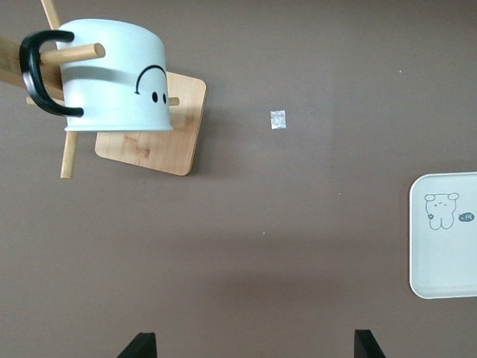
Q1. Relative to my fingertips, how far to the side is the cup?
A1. 11.7 centimeters to the left

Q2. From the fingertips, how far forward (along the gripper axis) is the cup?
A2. 10.7 centimeters

